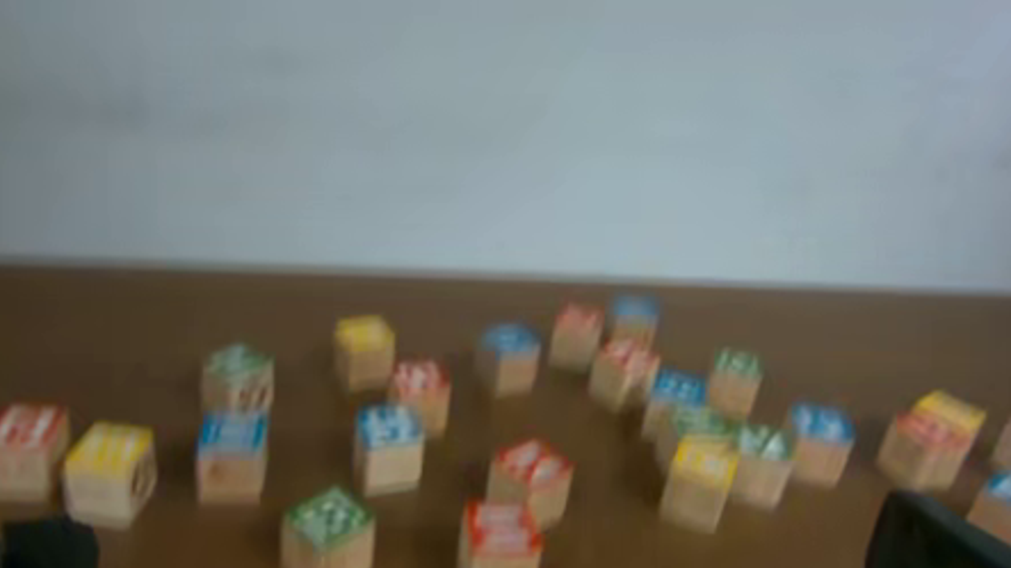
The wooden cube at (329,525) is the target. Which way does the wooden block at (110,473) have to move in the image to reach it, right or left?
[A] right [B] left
A
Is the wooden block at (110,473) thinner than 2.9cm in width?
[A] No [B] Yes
A
